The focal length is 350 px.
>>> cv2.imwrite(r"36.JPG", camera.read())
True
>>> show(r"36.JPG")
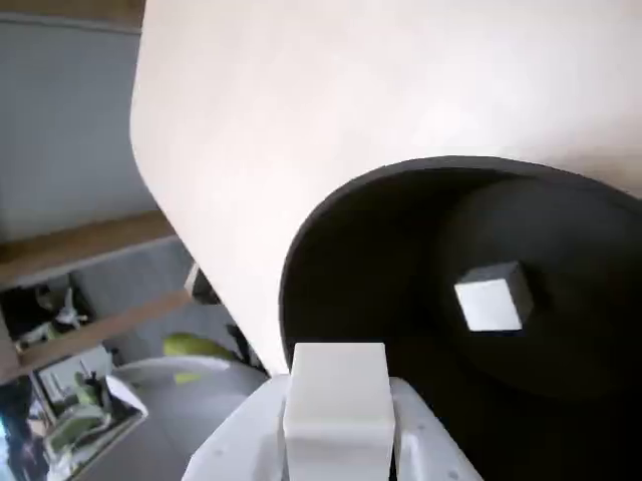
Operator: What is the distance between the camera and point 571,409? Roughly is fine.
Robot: 16 cm.
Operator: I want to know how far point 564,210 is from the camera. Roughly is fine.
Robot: 15 cm.
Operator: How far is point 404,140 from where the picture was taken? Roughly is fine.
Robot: 19 cm.
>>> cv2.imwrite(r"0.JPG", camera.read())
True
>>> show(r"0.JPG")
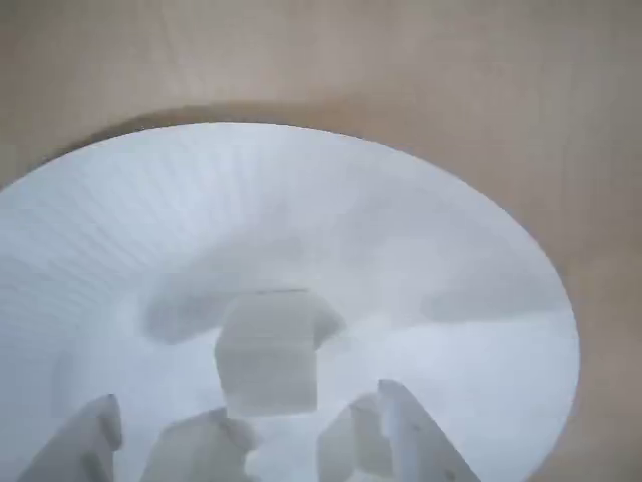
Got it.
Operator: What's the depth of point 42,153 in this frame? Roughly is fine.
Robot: 9 cm.
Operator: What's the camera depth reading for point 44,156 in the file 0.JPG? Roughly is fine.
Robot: 9 cm.
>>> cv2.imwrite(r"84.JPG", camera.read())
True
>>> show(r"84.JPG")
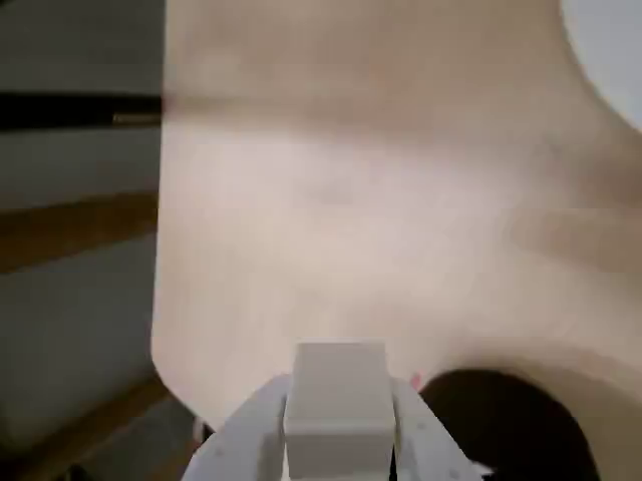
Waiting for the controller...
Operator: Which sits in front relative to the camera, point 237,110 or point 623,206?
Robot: Point 623,206.
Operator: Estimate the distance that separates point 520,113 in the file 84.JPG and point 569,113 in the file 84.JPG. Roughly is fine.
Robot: 2 cm.
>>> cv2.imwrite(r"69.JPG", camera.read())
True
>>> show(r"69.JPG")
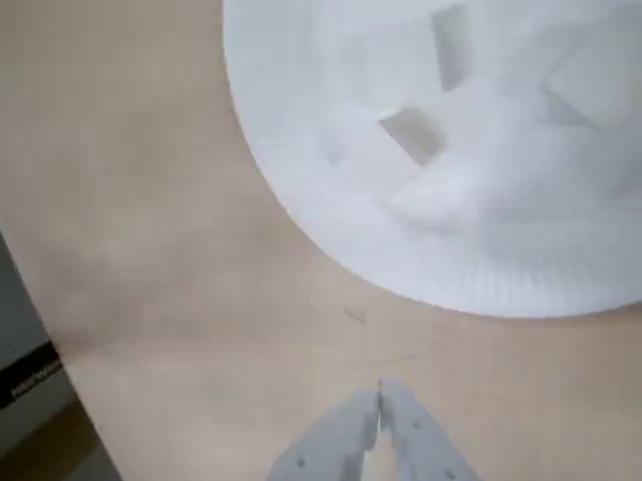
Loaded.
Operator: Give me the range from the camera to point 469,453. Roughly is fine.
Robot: 20 cm.
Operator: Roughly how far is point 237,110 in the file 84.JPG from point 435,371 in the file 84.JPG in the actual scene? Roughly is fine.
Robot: 25 cm.
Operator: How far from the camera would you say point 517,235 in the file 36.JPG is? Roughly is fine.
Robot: 17 cm.
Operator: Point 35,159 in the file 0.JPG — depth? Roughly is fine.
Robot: 9 cm.
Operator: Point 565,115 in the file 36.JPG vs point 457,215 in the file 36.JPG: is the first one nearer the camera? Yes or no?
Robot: Yes.
